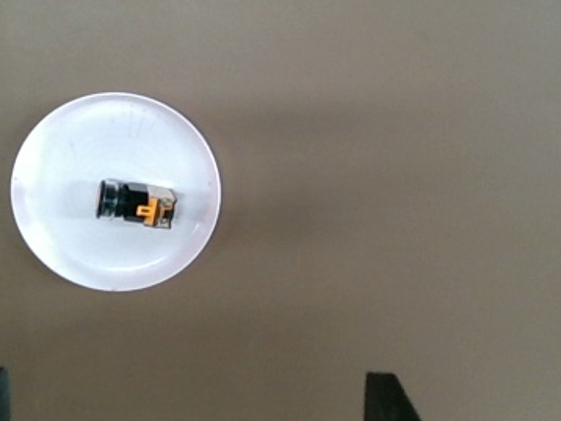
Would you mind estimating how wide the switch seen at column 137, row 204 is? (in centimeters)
3.3 cm
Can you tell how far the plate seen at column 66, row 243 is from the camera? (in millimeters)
563 mm
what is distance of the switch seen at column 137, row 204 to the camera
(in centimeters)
52.6 cm
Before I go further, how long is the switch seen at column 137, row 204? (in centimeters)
6.5 cm
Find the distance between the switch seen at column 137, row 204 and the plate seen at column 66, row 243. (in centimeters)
9.0 cm
